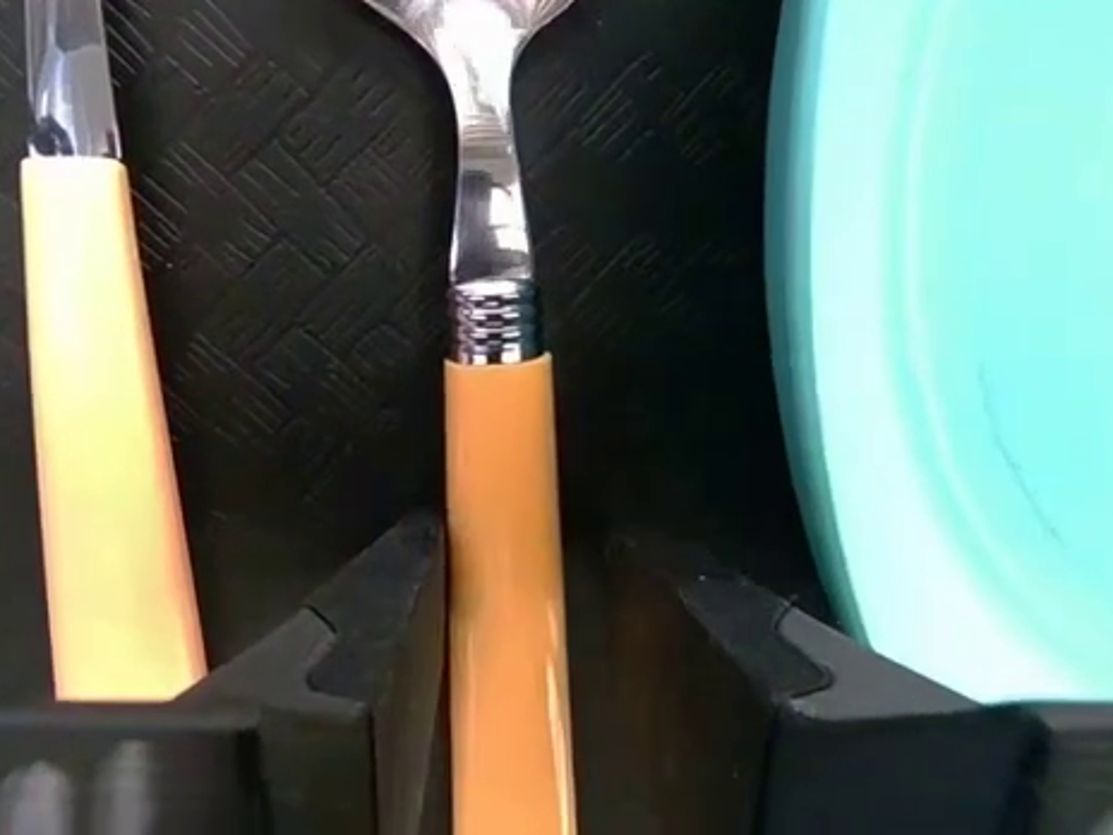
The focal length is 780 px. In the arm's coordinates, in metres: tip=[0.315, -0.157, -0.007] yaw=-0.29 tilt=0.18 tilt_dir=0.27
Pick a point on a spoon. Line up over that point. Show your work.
Spoon: at (502, 524)
Where the gripper would land: (530, 545)
Offset right in the picture ≈ -0.007 m
Offset up in the picture ≈ 0.010 m
Picture right, in the arm's axes = (cos(yaw), sin(yaw)) = (cos(-0.29), sin(-0.29)) = (0.958, -0.286)
Picture up, in the arm's axes = (-sin(yaw), cos(yaw)) = (0.286, 0.958)
Move = offset right · picture right + offset up · picture up = -0.007 · (0.958, -0.286) + 0.010 · (0.286, 0.958) = (-0.004, 0.012) m
New position = tip + move = (0.315, -0.157) + (-0.004, 0.012) = (0.311, -0.145) m
Distance to move = √((-0.004)² + 0.012²) = 0.013 m
Already lined up (within 0.02 m)? 0.013 < 0.02, so yes
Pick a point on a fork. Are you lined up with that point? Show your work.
Fork: at (97, 452)
Where the gripper would land: (530, 545)
Offset right in the picture ≈ -0.053 m
Offset up in the picture ≈ 0.020 m
Picture right, in the arm's axes = (cos(yaw), sin(yaw)) = (cos(-0.29), sin(-0.29)) = (0.958, -0.286)
Picture up, in the arm's axes = (-sin(yaw), cos(yaw)) = (0.286, 0.958)
Move = offset right · picture right + offset up · picture up = -0.053 · (0.958, -0.286) + 0.020 · (0.286, 0.958) = (-0.045, 0.034) m
New position = tip + move = (0.315, -0.157) + (-0.045, 0.034) = (0.270, -0.123) m
Distance to move = √((-0.045)² + 0.034²) = 0.056 m
Lined up (within 0.02 m)? 0.056 ≥ 0.02, so no
